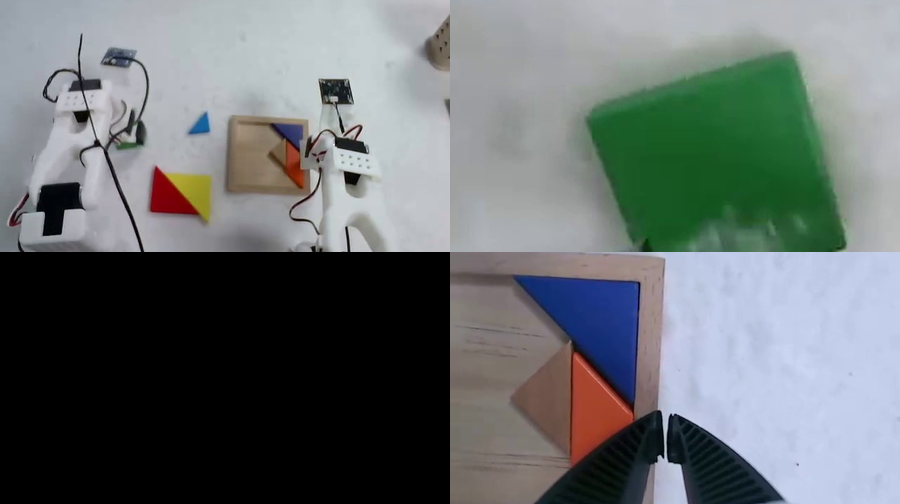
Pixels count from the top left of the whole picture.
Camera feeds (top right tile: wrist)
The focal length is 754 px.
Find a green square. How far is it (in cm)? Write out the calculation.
Location: (716, 169)
Edge pixels: (618, 206), (822, 146)
Span in the image = √((822 − 618)² + (206 − 146)²) = 213 px
Physical span ≈ 3.6 cm
Distance from the camera = focal length × physical span ÷ span in the image = 754 × 3.6 ÷ 213 = 12.7 cm
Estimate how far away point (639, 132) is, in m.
0.13
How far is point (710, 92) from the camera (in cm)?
12.4
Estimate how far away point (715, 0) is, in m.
0.13
